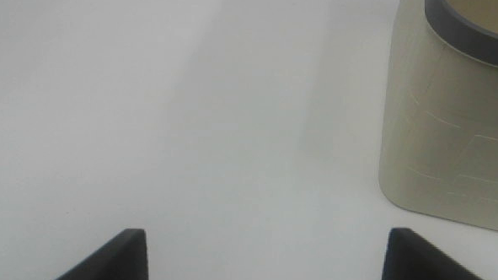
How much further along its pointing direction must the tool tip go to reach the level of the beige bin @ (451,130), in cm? 17.9 cm
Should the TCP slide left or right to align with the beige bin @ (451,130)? right
